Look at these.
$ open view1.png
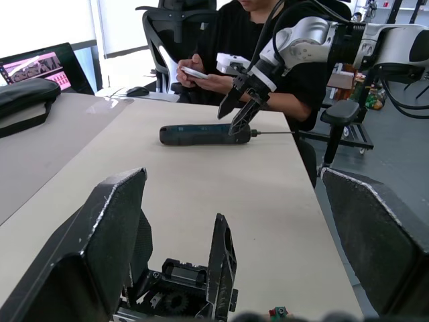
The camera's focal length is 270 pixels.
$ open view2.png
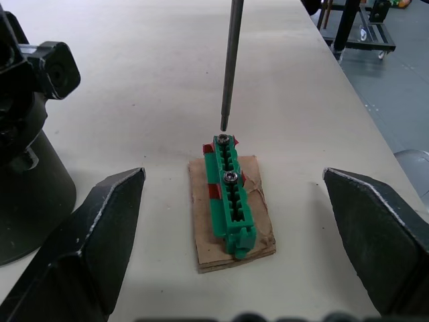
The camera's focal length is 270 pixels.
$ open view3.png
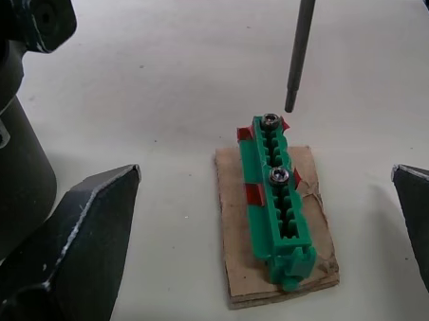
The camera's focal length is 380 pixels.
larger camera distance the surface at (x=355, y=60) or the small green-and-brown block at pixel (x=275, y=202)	The surface at (x=355, y=60)
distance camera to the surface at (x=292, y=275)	8.5 cm
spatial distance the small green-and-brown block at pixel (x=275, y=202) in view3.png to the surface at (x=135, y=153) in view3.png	5.3 cm
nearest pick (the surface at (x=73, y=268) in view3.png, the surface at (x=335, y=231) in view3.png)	The surface at (x=73, y=268) in view3.png
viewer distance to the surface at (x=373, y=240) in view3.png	9.8 cm
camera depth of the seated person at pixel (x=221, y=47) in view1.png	98.6 cm
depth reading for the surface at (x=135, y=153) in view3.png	12.4 cm
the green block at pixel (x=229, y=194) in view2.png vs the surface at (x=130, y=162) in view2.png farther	The surface at (x=130, y=162) in view2.png
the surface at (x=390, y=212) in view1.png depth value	6.5 cm
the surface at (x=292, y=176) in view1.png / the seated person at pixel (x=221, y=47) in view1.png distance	71.9 cm
